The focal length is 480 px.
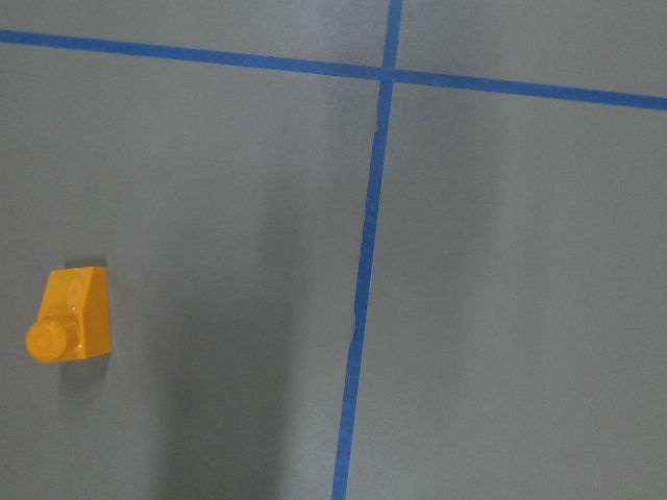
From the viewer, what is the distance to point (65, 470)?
0.352 m

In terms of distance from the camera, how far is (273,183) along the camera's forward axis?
364 millimetres

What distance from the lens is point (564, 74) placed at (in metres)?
0.367

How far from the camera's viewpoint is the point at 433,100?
14.45 inches

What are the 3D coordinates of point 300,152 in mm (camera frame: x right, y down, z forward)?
(-26, -73, 366)

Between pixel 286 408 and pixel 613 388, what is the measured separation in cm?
23.8

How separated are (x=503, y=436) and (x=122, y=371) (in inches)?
11.15

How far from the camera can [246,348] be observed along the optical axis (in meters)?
0.356

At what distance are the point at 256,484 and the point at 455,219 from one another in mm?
243

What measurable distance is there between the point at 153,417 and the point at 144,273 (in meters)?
0.106

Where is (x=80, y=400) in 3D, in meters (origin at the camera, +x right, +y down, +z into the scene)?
(-0.188, 0.113, 0.356)

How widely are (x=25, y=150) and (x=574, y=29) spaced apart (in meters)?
0.432

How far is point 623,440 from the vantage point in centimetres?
34.6

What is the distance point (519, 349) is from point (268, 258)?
0.645 feet

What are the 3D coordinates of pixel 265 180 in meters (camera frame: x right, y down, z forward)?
(-0.053, -0.051, 0.365)

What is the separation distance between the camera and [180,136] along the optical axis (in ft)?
1.208

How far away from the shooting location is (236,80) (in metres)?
0.371

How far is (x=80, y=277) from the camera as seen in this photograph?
0.341 meters
